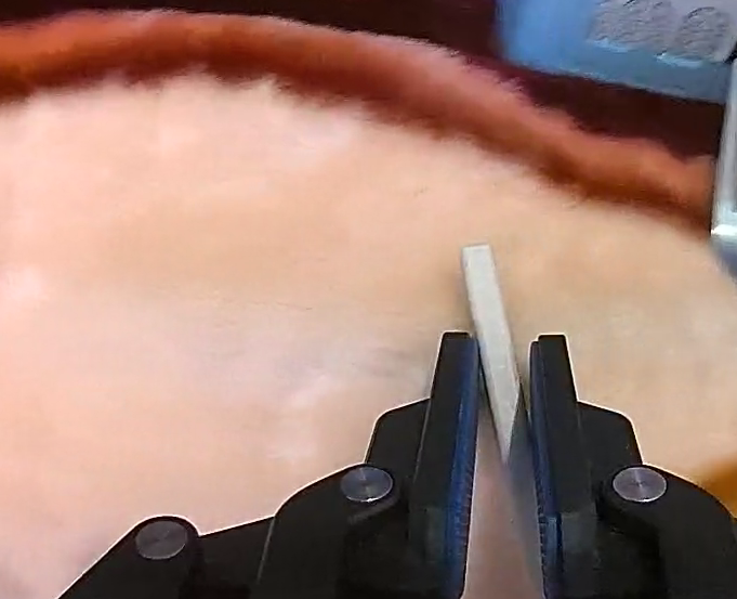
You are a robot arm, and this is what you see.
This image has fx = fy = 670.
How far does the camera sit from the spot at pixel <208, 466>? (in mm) about 122 millimeters
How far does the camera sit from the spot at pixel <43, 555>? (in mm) about 112 millimeters
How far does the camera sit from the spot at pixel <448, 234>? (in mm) about 144 millimeters
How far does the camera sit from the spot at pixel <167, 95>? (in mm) about 155 millimeters
